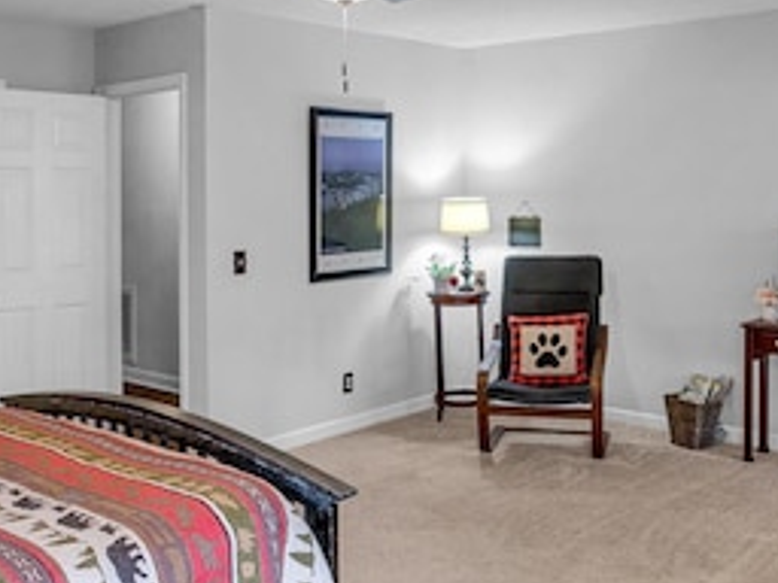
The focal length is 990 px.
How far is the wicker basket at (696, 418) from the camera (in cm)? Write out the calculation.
Opposite edges: (667, 421), (721, 421)
Physical span ≈ 28.9 cm
Span in pixels = 721 - 667 = 54 px
Distance = focal length · physical span / span in pixels = 990 · 28.9 / 54 = 529.8 cm
